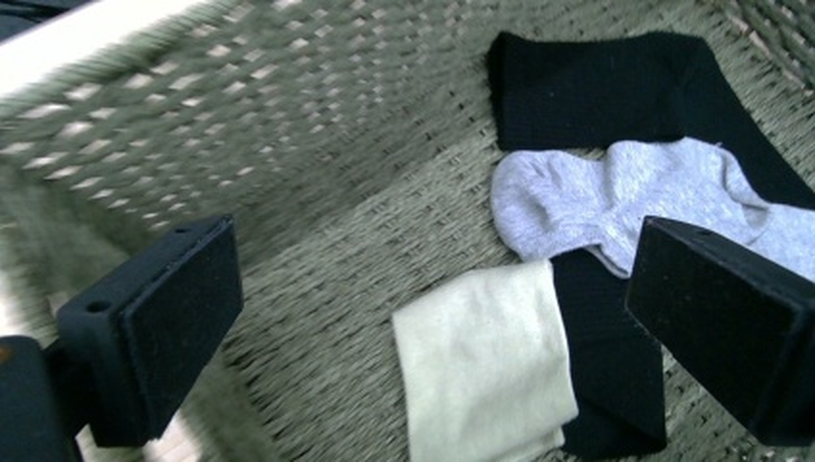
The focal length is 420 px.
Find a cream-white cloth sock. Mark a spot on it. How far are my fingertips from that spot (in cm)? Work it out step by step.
Where the fingertips would meet: at (444, 238), depth ≈ 11.2 cm
Cream-white cloth sock: at (479, 330), depth ≈ 19.9 cm
Ahead = object depth − fingertip depth = 19.9 − 11.2 = 8.7 cm
Right of the fingertips ≈ 2.4 cm
Down from the fingertips ≈ 4.5 cm
Straight-line distance = √(ahead² + right² + down²) = √(8.7² + 2.4² + 4.5²) = 10.1 cm
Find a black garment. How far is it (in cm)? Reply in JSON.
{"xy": [585, 95], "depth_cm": 25.1}
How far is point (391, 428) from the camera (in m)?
0.20
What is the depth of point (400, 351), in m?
0.20
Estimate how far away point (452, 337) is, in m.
0.20
